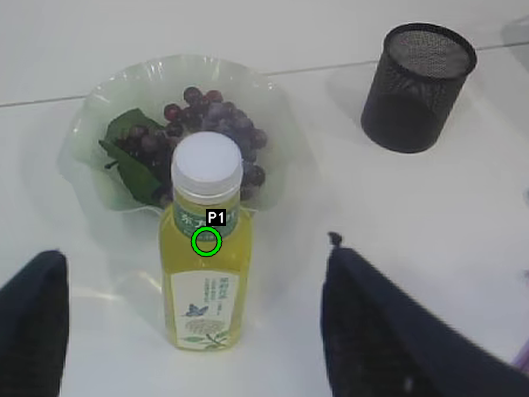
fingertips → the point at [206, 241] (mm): 230
